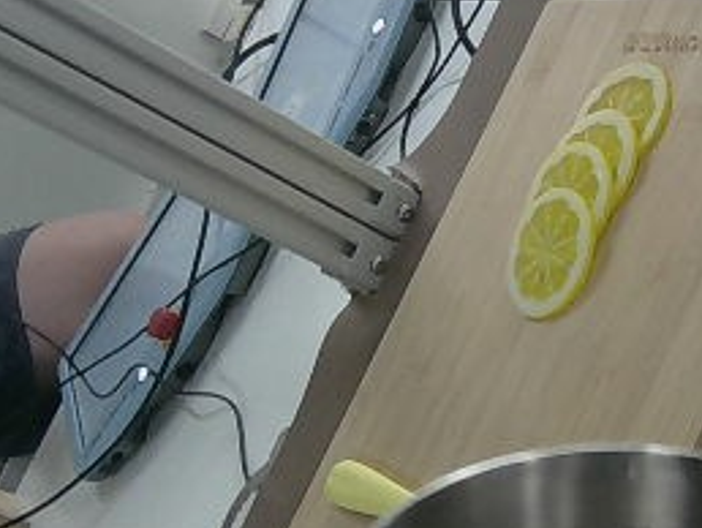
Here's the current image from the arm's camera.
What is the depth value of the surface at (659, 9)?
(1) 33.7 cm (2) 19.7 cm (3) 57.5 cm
(3)
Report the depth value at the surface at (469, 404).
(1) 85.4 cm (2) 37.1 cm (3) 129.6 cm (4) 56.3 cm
(4)
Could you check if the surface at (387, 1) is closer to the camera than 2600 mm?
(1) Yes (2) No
(1)
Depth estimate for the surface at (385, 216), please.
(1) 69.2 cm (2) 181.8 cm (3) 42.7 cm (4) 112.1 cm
(1)
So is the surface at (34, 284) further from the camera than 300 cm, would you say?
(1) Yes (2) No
(2)
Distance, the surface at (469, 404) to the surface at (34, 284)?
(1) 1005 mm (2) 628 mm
(1)
